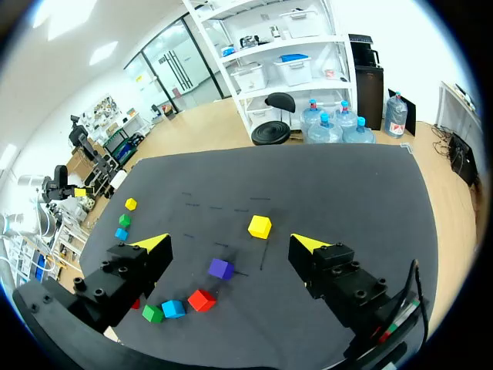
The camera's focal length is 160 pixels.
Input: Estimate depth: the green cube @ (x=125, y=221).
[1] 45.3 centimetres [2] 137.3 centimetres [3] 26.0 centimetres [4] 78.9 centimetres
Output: 1
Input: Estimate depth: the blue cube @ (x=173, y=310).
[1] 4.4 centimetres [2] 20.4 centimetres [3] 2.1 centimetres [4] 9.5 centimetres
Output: 2
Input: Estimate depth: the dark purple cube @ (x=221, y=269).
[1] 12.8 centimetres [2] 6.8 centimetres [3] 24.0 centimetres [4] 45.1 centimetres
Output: 3
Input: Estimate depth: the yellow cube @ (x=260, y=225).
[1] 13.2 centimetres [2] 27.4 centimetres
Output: 2
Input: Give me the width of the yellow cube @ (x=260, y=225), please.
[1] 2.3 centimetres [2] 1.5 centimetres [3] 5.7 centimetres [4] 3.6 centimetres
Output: 4
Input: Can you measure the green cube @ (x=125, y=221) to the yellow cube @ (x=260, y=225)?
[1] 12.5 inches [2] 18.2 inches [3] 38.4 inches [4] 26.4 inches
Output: 2
